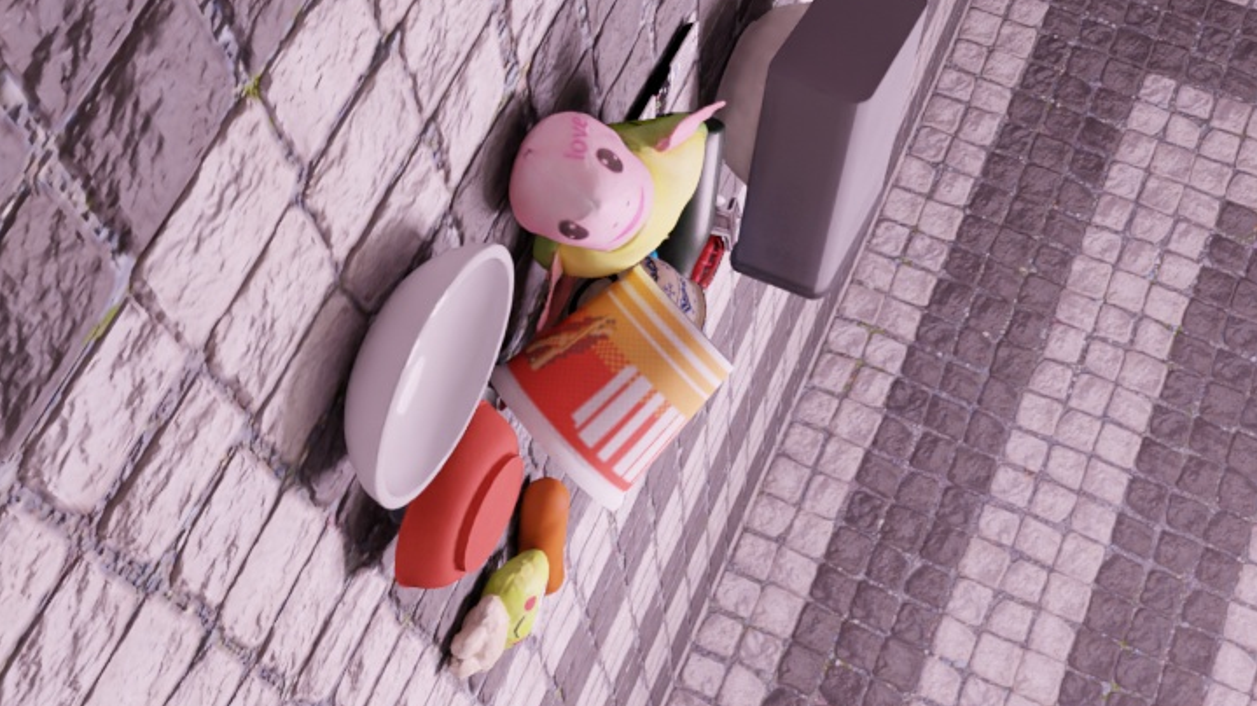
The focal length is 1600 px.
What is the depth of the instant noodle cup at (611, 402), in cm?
106.2
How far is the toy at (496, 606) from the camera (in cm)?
127.5
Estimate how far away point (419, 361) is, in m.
0.830
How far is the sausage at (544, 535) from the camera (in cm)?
133.6
